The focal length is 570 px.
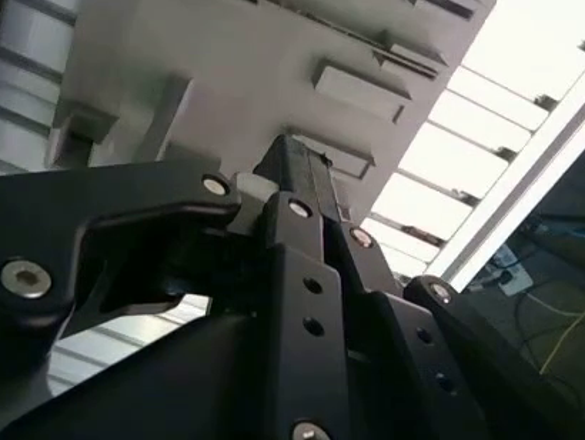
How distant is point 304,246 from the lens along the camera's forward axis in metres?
0.11

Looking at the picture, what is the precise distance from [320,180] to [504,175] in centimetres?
27.0

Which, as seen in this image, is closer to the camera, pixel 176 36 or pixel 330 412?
pixel 330 412

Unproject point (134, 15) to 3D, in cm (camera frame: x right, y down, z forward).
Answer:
(-9.1, -11.8, 31.6)

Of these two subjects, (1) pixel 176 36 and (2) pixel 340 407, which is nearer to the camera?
(2) pixel 340 407

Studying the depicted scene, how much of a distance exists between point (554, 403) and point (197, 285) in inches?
2.75

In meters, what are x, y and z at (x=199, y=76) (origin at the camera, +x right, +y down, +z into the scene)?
(-0.057, -0.087, 0.337)

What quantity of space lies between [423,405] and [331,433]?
0.02 metres

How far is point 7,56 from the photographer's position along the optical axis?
33.3 cm

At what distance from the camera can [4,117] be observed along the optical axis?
0.35 meters

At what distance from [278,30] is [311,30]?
0.74 inches

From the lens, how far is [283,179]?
0.477 ft

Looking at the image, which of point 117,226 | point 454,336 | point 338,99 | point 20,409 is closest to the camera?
point 20,409

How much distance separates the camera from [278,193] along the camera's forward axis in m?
0.13

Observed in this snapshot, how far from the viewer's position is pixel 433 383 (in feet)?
0.29

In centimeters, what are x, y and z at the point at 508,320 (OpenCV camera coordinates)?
(56.8, 26.4, 153.8)

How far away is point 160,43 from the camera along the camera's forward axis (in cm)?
32.5

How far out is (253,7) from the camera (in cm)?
31.5

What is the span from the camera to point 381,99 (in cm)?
33.8

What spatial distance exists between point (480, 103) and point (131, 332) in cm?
31.8

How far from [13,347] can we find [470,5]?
290 mm

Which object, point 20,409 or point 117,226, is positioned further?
point 117,226

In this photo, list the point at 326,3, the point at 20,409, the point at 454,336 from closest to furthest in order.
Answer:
the point at 20,409
the point at 454,336
the point at 326,3
